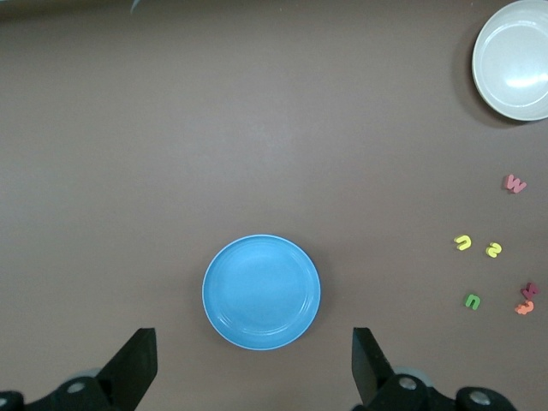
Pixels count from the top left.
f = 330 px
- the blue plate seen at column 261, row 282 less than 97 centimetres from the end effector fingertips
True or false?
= True
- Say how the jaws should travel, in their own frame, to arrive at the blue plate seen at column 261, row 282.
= 1.6 centimetres left, then 9.9 centimetres down, then 40.2 centimetres forward
